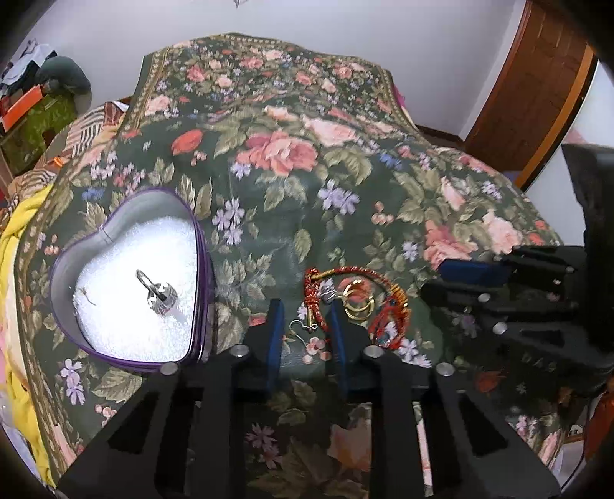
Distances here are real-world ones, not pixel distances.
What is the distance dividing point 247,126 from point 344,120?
14.7 cm

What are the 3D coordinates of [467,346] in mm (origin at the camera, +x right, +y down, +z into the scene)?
(113, 70, 128)

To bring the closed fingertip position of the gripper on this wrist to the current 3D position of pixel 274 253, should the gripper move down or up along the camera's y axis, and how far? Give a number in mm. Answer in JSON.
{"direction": "up", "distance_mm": 31}

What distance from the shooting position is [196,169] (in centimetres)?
15.0

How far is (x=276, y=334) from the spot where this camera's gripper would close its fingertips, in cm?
3.9

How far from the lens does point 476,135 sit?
1.513m

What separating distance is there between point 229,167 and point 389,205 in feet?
0.390

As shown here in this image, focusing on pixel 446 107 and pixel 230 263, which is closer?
pixel 230 263

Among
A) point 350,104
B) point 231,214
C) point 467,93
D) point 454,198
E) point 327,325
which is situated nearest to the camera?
point 327,325

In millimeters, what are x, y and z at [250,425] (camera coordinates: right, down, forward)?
(-26, 82, 84)

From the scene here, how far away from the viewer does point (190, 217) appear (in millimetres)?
110

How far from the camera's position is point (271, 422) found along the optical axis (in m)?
0.087

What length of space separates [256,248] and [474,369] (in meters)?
0.171

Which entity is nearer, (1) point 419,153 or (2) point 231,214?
(2) point 231,214

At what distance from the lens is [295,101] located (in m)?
0.298

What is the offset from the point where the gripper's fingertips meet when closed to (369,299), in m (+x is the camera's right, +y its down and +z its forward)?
(0.039, -0.002, 0.010)

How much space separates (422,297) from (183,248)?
0.492ft

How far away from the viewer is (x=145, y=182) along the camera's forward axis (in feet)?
0.475

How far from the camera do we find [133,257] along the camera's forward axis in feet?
0.325

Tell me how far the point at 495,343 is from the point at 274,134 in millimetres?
203

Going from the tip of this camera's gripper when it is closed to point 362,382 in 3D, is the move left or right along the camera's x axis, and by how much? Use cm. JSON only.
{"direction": "right", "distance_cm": 1.8}

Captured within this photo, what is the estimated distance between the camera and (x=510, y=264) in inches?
4.77

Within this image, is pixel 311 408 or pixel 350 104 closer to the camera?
pixel 311 408

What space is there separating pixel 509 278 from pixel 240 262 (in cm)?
18.0

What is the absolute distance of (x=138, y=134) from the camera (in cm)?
16.8

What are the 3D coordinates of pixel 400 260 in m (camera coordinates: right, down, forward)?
(0.066, 0.009, 0.161)

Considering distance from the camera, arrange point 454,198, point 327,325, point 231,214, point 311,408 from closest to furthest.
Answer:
point 311,408, point 327,325, point 231,214, point 454,198
